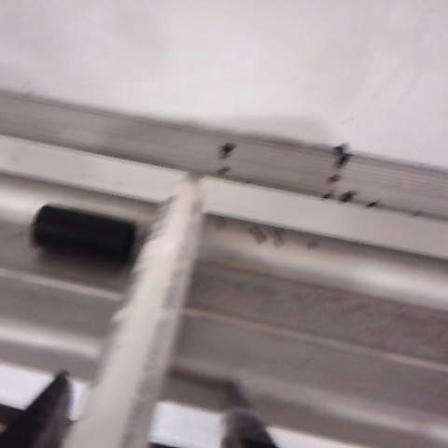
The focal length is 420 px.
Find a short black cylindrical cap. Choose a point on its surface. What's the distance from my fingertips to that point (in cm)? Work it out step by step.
Where the fingertips would meet: at (144, 387), depth ≈ 9.6 cm
Short black cylindrical cap: at (84, 232), depth ≈ 13.9 cm
Ahead = object depth - fingertip depth = 13.9 - 9.6 = 4.3 cm
Right of the fingertips ≈ -2.4 cm
Down from the fingertips ≈ -3.4 cm
Straight-line distance = sqrt(ahead^2 + right^2 + down^2) = sqrt(4.3^2 + (-2.4)^2 + (-3.4)^2) = 6.0 cm
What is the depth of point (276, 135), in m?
0.14
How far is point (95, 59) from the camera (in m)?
0.14
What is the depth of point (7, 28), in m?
0.14
